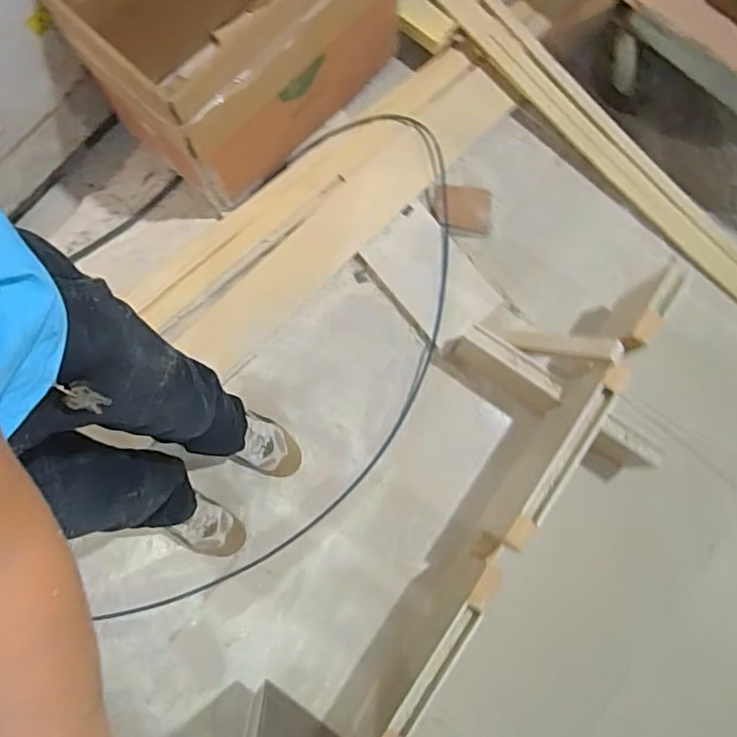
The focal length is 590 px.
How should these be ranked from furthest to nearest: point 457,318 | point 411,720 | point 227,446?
point 457,318, point 227,446, point 411,720

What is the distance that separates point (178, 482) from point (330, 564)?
1.239 feet

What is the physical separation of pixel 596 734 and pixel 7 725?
4.055 feet

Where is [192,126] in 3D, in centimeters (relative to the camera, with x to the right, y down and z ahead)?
(-31.1, -42.8, 104.1)

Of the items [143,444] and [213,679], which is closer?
[143,444]

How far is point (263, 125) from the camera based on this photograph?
1.203 meters

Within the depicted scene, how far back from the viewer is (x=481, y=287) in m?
1.348

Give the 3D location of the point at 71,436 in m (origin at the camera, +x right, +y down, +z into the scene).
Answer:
(-0.393, 0.090, 0.778)

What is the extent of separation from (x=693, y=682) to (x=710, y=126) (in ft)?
4.181

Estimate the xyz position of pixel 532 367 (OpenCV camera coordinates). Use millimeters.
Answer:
(333, -3, 1194)

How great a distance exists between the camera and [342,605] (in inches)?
49.81

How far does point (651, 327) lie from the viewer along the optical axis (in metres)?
1.074

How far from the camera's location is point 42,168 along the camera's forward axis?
1286 millimetres

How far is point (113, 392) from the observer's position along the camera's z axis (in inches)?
23.90

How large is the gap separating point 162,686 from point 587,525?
1.001 m

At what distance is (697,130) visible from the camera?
1.459 metres

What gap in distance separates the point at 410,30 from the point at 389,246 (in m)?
0.516

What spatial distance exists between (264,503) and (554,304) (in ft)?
2.608

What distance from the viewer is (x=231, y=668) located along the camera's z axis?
121.7 cm

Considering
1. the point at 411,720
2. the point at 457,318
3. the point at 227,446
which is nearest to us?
the point at 411,720

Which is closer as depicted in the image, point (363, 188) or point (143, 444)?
point (143, 444)

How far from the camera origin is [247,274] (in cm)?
136.8

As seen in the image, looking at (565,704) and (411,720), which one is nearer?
(411,720)
